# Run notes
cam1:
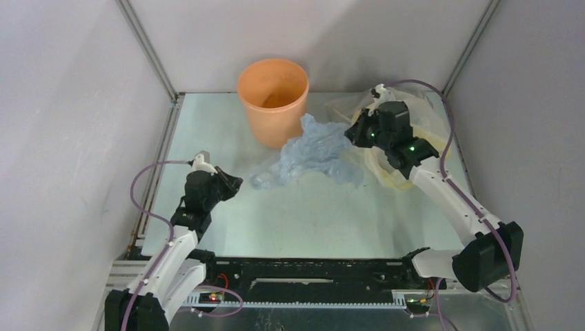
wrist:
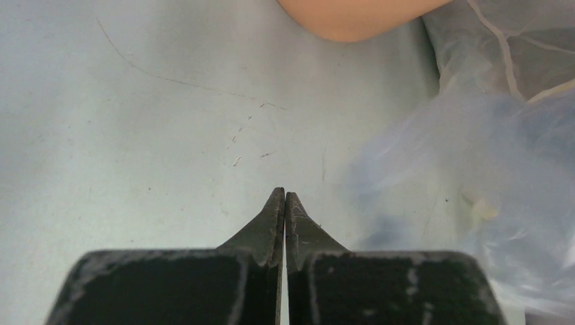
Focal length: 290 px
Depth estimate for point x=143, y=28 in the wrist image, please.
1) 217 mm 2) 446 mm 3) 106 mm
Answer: 1) 217 mm
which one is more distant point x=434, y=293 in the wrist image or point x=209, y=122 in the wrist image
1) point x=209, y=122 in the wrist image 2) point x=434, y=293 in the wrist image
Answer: 1) point x=209, y=122 in the wrist image
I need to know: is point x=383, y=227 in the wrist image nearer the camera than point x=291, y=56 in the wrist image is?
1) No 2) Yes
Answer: 1) No
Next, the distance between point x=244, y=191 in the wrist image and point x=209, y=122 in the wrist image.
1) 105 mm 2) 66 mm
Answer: 2) 66 mm
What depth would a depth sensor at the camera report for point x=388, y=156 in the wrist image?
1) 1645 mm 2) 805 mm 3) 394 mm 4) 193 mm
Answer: 3) 394 mm
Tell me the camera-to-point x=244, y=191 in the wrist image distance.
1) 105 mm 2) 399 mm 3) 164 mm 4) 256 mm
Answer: 4) 256 mm
